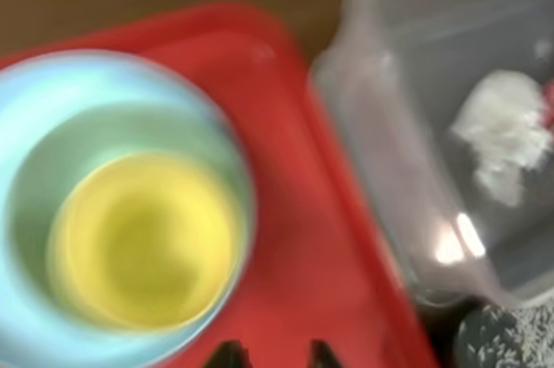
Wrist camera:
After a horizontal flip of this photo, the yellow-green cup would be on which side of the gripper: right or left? right
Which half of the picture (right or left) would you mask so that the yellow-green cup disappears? left
